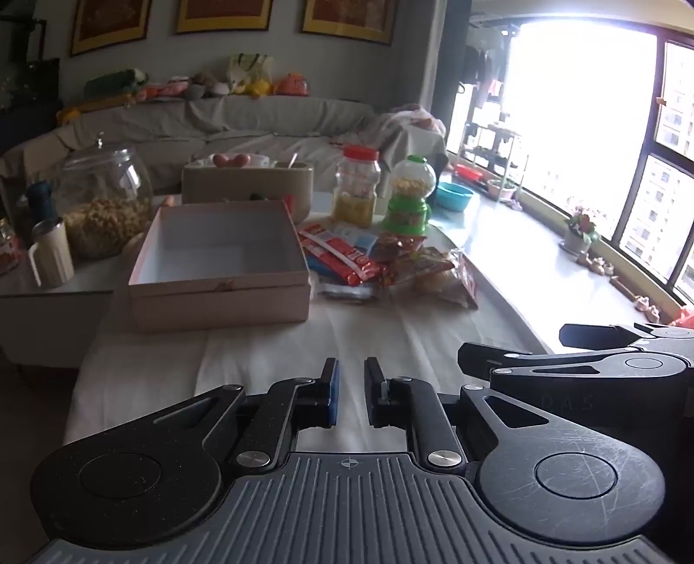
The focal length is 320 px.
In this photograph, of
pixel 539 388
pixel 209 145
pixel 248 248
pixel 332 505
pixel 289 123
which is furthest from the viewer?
pixel 289 123

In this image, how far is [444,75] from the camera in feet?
6.064

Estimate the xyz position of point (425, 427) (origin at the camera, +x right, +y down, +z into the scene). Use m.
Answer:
(0.019, 0.034, 0.072)

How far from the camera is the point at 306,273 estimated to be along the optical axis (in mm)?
342

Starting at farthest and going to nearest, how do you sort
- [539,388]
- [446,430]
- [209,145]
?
[209,145] → [539,388] → [446,430]

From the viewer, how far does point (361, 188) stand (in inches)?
22.69

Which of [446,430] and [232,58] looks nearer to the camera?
[446,430]

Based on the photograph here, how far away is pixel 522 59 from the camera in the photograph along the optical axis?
2.278 m

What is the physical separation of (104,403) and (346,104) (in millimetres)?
2271

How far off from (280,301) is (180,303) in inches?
4.34

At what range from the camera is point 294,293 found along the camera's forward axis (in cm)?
35.1

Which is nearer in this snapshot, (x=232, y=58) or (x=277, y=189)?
(x=277, y=189)

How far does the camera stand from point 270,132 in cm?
193.7

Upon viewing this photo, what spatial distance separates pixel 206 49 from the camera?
64.91 inches

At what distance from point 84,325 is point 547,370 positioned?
0.814 metres

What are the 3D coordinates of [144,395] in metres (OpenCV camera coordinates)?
(-0.188, 0.101, 0.245)

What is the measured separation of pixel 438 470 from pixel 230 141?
6.616 ft

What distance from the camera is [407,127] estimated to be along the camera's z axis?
5.375ft

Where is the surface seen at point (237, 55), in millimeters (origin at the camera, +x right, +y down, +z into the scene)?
(-741, -1559, 1687)

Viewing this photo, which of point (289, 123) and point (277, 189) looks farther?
point (289, 123)

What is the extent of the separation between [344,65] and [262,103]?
69.3 cm

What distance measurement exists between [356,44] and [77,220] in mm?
2242

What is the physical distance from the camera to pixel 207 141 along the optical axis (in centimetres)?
175.2
